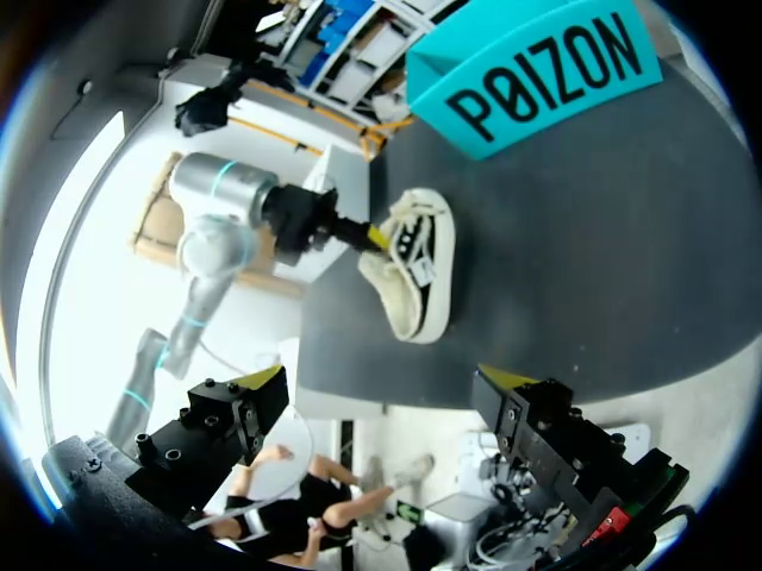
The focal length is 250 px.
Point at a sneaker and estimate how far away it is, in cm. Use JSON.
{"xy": [411, 278], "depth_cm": 33.0}
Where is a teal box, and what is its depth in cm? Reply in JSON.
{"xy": [506, 92], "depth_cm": 22.6}
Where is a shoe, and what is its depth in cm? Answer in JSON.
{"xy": [417, 472], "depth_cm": 104.5}
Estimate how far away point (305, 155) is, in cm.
206.8
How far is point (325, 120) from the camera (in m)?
2.039
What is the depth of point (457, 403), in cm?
29.3
